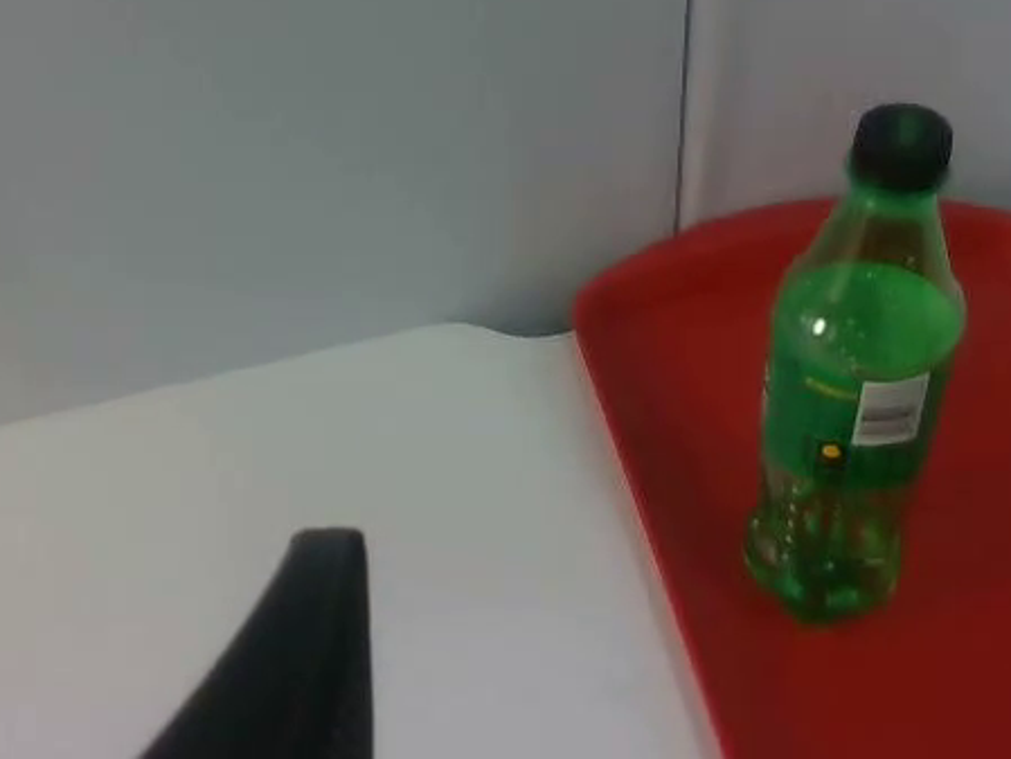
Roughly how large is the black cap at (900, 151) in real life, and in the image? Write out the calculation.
Real span ≈ 2.8 cm
Opposite edges: (893, 191), (910, 105)
Span in pixels = √((910 - 893)² + (191 - 105)²) = 88 px
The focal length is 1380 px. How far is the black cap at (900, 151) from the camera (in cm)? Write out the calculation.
Distance from the camera = focal length × real span / span in pixels = 1380 × 2.8 / 88 = 43.9 cm
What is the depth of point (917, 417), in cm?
49.1
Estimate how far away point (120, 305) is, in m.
0.672
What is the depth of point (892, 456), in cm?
50.3
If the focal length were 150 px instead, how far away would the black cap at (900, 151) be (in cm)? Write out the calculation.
Distance from the camera = focal length × real span / span in pixels = 150 × 2.8 / 88 = 4.8 cm
